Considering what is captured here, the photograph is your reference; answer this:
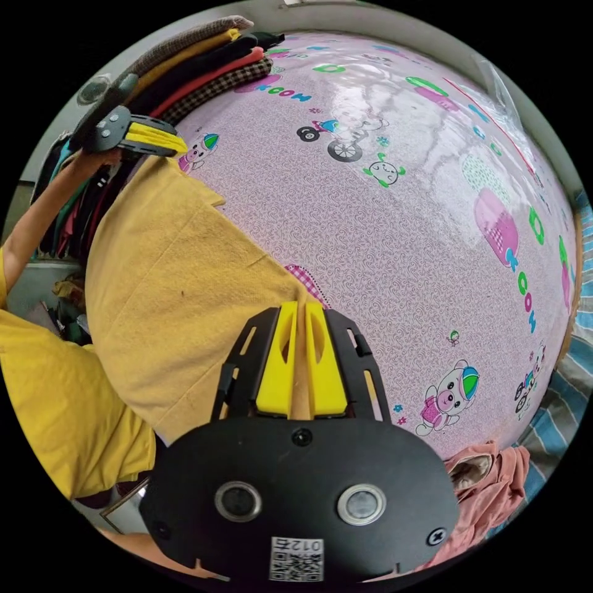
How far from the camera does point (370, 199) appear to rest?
21.9 cm

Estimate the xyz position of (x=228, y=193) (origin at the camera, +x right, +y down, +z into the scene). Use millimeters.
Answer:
(-123, -197, 261)

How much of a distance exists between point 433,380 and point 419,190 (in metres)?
0.31

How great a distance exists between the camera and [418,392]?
0.22 meters

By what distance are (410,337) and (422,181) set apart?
257 millimetres

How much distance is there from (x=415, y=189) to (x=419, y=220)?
0.06 metres

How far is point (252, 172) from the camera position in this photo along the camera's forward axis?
25.2 centimetres

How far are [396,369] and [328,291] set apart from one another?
6.17 inches

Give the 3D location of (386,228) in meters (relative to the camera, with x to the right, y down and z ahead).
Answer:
(0.129, -0.108, 0.218)

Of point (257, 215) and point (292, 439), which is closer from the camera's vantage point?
point (292, 439)

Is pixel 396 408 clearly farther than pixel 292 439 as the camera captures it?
Yes

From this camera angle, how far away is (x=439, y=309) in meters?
0.21

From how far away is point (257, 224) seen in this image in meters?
0.25

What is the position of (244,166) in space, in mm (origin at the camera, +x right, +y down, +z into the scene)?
(-97, -252, 254)

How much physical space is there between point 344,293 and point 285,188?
0.19m

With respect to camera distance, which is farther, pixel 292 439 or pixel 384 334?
pixel 384 334

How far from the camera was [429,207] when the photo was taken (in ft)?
0.66

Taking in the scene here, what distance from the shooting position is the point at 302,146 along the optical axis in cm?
23.4

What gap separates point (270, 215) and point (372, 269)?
173 millimetres

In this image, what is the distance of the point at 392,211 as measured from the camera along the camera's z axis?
0.21 meters

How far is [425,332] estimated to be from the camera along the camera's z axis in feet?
0.70
